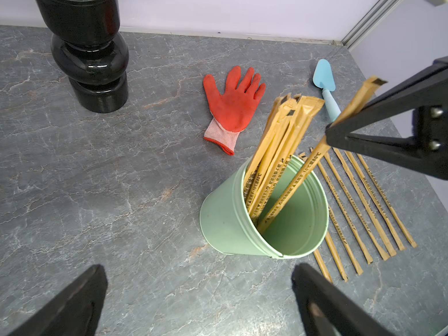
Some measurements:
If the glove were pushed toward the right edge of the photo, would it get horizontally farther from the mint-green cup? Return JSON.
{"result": "no"}
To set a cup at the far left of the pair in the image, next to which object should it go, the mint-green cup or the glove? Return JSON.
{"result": "the glove"}
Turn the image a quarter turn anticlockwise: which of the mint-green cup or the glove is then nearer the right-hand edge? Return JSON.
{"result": "the mint-green cup"}
